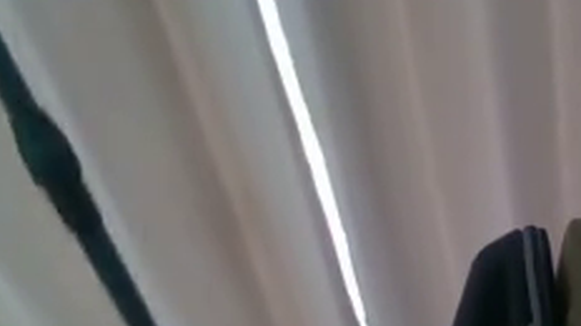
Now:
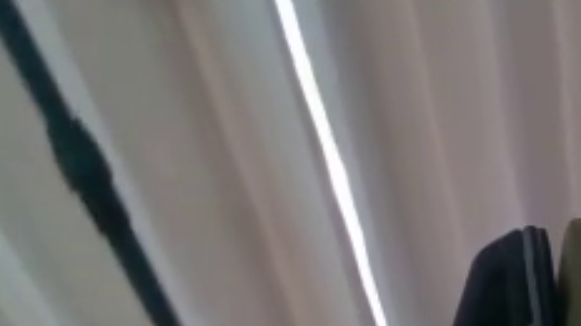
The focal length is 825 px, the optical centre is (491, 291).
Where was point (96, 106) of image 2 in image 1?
[65, 87]
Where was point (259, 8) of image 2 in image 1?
out of view
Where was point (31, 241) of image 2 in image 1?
out of view
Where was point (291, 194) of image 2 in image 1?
[271, 181]
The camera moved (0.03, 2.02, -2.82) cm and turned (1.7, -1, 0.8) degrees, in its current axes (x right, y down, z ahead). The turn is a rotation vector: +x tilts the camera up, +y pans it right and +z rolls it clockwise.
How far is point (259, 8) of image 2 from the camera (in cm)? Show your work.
In image 1: out of view, so can't triangulate
Depth by eye ≈ 82.1 cm
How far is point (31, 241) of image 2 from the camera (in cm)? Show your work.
In image 1: out of view, so can't triangulate
Depth by eye ≈ 100.3 cm
